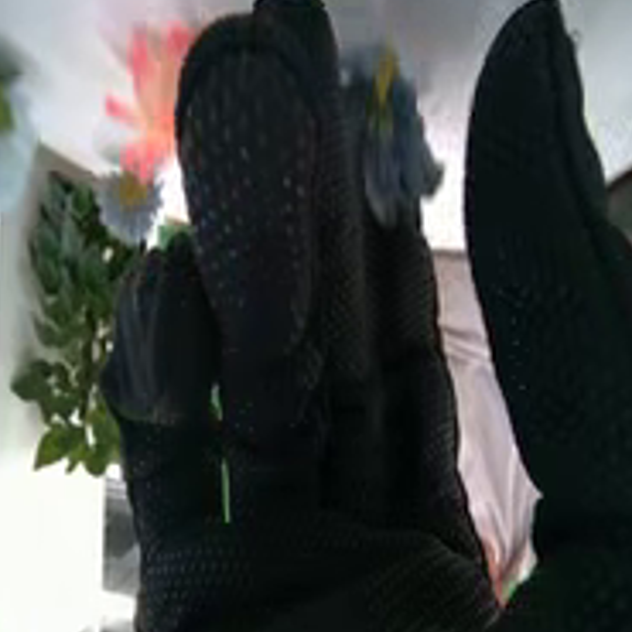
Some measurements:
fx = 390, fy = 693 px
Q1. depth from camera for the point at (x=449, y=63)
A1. Estimated at 9.8 cm.

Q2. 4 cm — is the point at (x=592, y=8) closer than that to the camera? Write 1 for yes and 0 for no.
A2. 0

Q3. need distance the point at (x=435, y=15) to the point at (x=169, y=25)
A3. My estimate is 6.7 cm.

